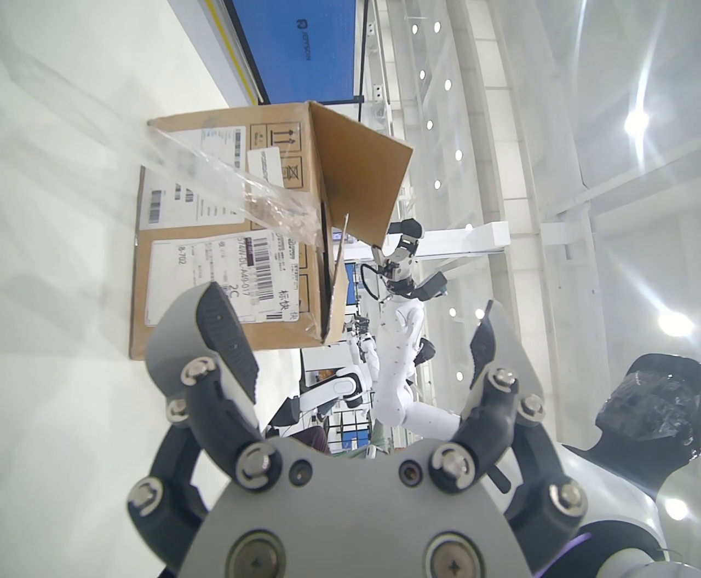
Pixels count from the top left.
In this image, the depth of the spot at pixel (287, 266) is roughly 22.8 centimetres.
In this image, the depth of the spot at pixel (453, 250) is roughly 734.2 centimetres.
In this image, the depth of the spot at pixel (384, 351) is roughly 68.5 centimetres.
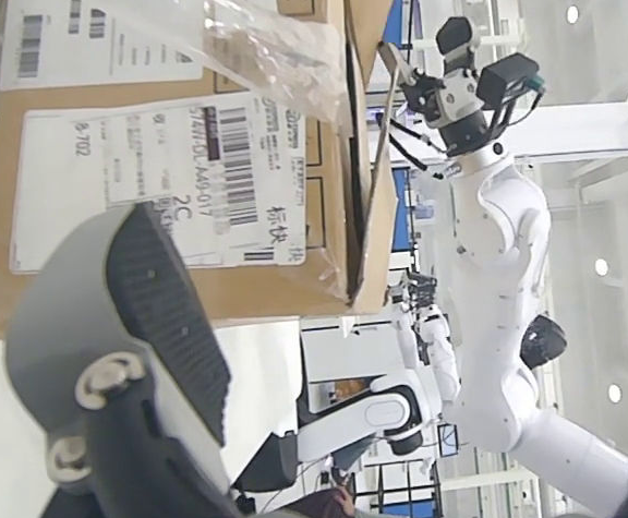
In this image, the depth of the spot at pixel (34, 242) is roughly 26.0 centimetres.
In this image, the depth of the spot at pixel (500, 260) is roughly 56.9 centimetres.
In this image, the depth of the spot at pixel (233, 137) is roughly 25.1 centimetres.
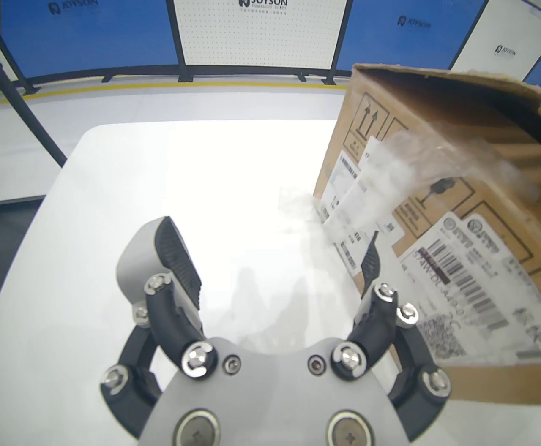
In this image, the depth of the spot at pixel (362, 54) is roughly 195.1 centimetres.
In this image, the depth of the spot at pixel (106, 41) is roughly 150.7 centimetres.
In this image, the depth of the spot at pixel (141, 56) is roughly 167.2 centimetres.
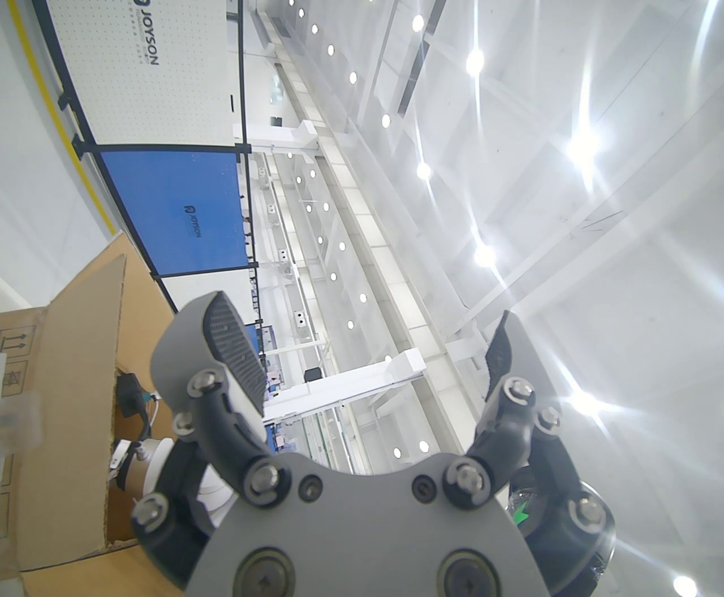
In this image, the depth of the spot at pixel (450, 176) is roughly 706.0 centimetres.
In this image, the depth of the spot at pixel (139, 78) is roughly 155.2 centimetres.
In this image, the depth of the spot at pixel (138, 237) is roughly 234.8 centimetres.
